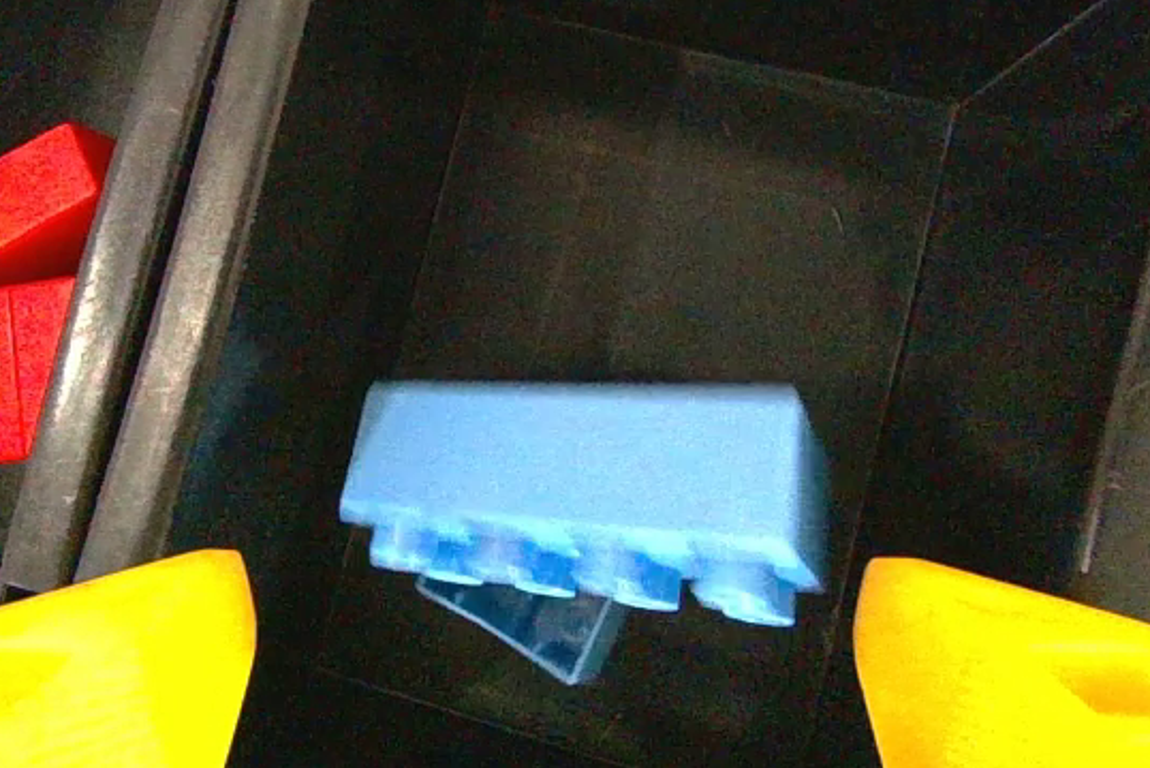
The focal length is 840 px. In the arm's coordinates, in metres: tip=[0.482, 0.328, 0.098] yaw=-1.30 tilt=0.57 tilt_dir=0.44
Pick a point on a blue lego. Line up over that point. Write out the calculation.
Blue lego: at (582, 471)
Where the gripper would land: (573, 556)
Gap right in the picture: about 0.001 m
Gap up in the picture: about 0.011 m
Picture right, in the arm's axes = (cos(yaw), sin(yaw)) = (cos(-1.30), sin(-1.30)) = (0.267, -0.964)
Picture up, in the arm's axes = (-sin(yaw), cos(yaw)) = (0.964, 0.267)
Move = gap right * picture right + gap up * picture up = 0.001 * (0.267, -0.964) + 0.011 * (0.964, 0.267) = (0.011, 0.002) m
Target = tip + move = (0.482, 0.328) + (0.011, 0.002) = (0.493, 0.330) m
Length of the move = sqrt(0.011^2 + 0.002^2) = 0.011 m
Lined up before moving (within 0.02 m)? 0.011 < 0.02, so yes
